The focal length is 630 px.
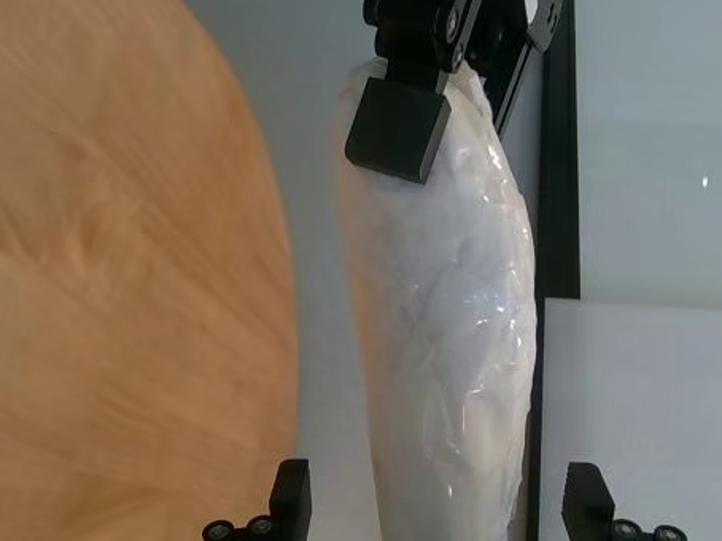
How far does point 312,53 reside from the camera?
109.1 cm

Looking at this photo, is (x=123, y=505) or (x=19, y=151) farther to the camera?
(x=123, y=505)

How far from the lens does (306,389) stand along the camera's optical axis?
73.8cm

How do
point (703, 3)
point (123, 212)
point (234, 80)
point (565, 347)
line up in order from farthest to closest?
point (703, 3) > point (565, 347) > point (234, 80) > point (123, 212)

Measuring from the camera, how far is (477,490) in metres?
0.140

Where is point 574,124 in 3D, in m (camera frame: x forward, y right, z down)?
(0.952, 0.326, -0.221)

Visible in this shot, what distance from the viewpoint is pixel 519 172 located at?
2.965ft

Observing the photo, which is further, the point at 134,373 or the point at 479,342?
the point at 134,373

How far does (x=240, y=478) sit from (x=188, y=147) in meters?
0.271

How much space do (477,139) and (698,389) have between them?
0.620 m

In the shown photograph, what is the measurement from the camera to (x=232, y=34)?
116.3 centimetres

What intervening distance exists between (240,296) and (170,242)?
4.48 inches

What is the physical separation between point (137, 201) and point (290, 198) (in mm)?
580

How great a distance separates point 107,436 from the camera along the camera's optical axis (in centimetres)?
33.6

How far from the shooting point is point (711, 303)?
2.381 feet

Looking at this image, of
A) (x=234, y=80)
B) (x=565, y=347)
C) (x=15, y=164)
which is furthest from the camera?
(x=565, y=347)

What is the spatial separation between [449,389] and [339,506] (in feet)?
1.804

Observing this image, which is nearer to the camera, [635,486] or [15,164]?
[15,164]

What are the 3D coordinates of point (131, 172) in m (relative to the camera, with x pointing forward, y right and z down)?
(0.352, -0.124, -0.053)

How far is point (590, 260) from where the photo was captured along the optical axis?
0.792 metres

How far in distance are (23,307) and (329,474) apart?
0.452 meters

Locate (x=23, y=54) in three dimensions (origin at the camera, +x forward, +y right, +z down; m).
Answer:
(0.273, -0.140, -0.089)

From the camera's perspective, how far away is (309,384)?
74.1 centimetres
